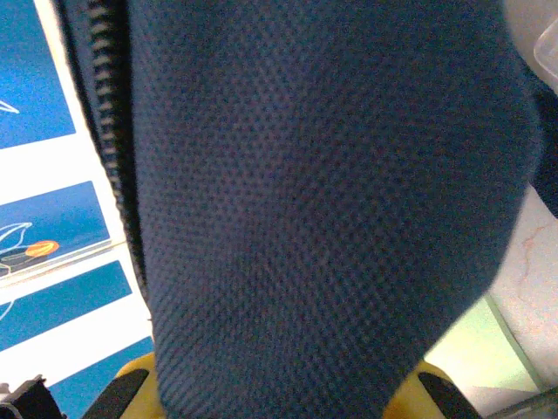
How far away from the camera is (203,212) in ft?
0.176

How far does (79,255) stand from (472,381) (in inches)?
33.84

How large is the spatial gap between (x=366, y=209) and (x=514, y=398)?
0.191m

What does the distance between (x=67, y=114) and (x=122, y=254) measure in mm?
448

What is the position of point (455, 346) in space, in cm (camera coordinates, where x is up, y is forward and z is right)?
(-7.9, 19.6, 10.3)

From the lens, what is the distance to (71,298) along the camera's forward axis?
0.781m

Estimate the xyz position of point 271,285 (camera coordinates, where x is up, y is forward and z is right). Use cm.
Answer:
(-1.2, 5.2, -0.1)

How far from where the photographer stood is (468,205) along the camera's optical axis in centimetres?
5.1

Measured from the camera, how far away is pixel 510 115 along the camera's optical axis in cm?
5.2

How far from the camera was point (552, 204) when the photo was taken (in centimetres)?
13.2

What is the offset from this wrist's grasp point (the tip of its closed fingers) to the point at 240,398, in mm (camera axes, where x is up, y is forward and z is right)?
(4, -41, -7)

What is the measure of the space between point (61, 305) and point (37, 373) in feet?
0.452

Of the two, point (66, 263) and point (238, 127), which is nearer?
point (238, 127)

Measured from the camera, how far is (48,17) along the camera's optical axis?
387mm

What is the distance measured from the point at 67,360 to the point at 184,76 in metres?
0.864

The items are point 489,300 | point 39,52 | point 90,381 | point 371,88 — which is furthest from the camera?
point 90,381

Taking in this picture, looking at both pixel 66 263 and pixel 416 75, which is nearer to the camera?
pixel 416 75

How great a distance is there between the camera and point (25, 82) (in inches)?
17.01

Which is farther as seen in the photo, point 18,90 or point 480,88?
point 18,90

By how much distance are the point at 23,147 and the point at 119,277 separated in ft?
1.356

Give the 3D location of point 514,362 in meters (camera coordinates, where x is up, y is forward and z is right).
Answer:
(-0.075, 0.167, 0.117)

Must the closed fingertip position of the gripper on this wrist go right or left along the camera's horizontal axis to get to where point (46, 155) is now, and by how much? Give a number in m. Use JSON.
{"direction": "left", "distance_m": 0.369}

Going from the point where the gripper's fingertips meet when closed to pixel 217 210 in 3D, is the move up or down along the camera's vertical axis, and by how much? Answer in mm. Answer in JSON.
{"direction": "up", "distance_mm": 33}

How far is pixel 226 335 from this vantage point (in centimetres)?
5.5

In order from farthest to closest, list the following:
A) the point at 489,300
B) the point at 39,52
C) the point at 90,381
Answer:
the point at 90,381, the point at 39,52, the point at 489,300

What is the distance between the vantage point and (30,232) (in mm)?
669

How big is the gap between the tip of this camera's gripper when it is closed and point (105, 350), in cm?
80.2
